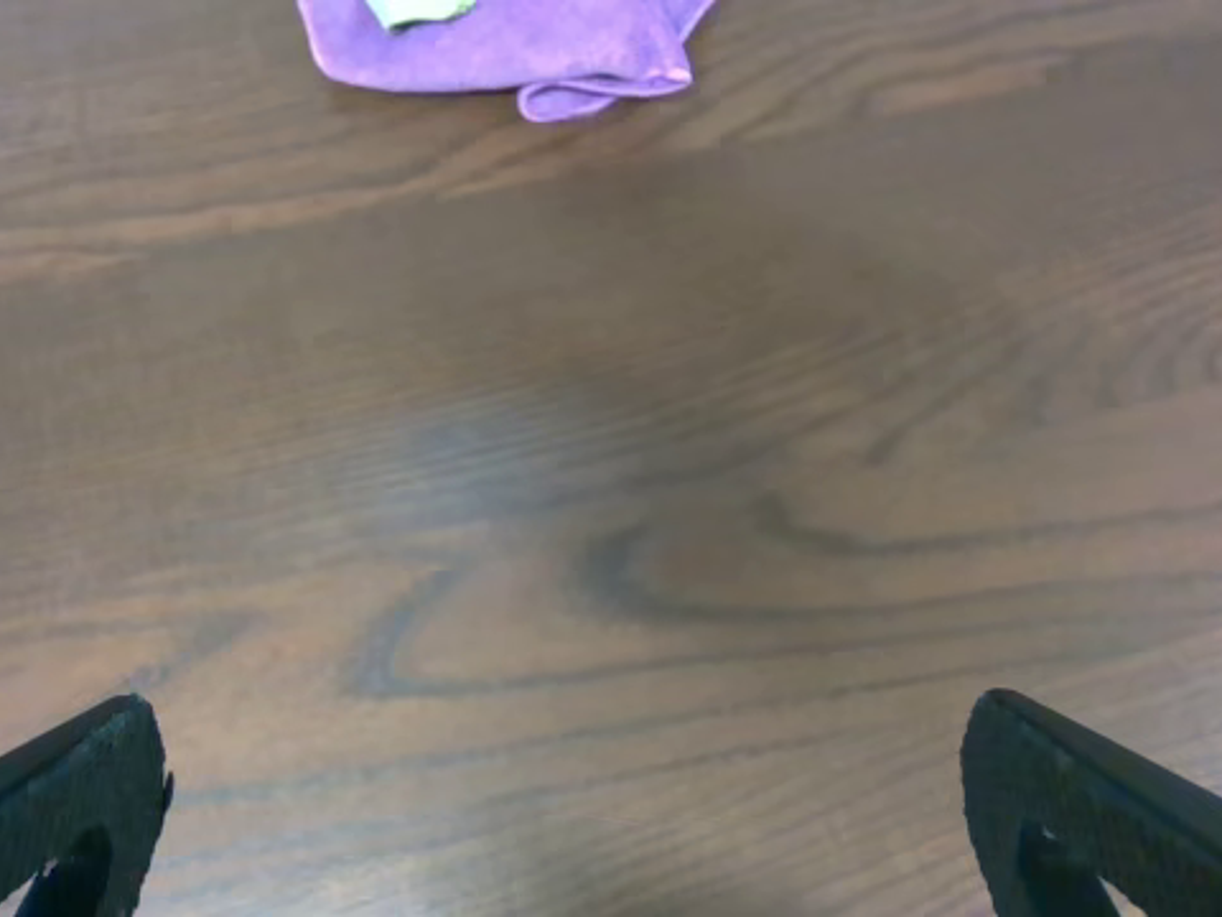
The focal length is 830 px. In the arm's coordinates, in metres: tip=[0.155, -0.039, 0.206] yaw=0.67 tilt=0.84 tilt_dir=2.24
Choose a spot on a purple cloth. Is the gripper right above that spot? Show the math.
Purple cloth: at (584, 52)
Going straight down, the gripper lands at: (551, 798)
Error right in the image ≈ 0.013 m
Error up in the image ≈ 0.319 m
Image right, in the arm's axes = (cos(yaw), sin(yaw)) = (cos(0.67), sin(0.67)) = (0.784, 0.621)
Image up, in the arm's axes = (-sin(yaw), cos(yaw)) = (-0.621, 0.784)
Move = error right × image right + error up × image up = 0.013 × (0.784, 0.621) + 0.319 × (-0.621, 0.784) = (-0.188, 0.258) m
Goal = tip + move = (0.155, -0.039) + (-0.188, 0.258) = (-0.033, 0.219) m
Distance to move = √((-0.188)² + 0.258²) = 0.319 m
Lined up (within 0.02 m)? 0.319 ≥ 0.02, so no
